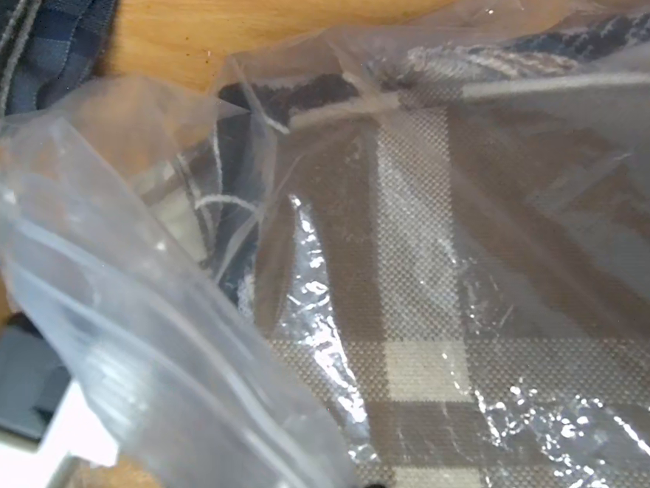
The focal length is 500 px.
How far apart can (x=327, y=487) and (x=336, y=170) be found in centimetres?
13.7

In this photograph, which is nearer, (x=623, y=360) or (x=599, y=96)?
(x=623, y=360)

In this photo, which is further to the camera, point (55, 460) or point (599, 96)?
point (599, 96)

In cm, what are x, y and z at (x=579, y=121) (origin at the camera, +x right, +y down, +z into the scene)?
(10.4, -4.7, 19.8)

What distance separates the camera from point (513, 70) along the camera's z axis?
210mm

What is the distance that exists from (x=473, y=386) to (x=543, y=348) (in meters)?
0.029

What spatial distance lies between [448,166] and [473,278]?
0.044m

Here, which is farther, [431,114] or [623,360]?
[431,114]

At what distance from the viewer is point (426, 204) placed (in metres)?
0.199

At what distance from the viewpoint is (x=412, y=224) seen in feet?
0.649

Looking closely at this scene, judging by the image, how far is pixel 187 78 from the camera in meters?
0.371

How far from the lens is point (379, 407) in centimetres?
18.9

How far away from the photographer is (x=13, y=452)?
137 mm

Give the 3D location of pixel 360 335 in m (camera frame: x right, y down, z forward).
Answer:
(0.014, 0.033, 0.194)

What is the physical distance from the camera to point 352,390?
0.192 meters

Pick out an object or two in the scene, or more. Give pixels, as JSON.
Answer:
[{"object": "checked scarf", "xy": [626, 292]}]

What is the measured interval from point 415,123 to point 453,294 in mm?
69

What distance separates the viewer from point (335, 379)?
194mm
